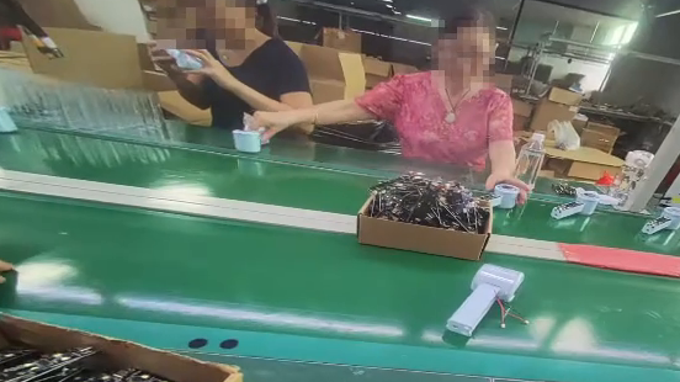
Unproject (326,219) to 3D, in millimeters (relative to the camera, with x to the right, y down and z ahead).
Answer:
(-21, 62, 691)

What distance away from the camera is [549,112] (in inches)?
155.37

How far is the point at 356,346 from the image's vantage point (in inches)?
15.61

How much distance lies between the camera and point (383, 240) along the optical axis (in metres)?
0.62

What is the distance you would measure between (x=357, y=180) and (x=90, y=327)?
982mm

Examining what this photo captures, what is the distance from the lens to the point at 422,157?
1.22 metres

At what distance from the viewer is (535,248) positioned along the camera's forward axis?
25.33 inches

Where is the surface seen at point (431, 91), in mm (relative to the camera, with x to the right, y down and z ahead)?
(274, -383, 1243)

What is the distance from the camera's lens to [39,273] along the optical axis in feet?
2.03

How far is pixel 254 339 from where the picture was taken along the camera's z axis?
0.41 m

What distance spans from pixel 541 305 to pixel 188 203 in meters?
0.63

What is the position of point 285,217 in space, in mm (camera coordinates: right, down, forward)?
(-86, 59, 706)

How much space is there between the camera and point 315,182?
1.41 metres

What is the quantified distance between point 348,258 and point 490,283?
0.24m

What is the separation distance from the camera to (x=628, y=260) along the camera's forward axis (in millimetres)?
587
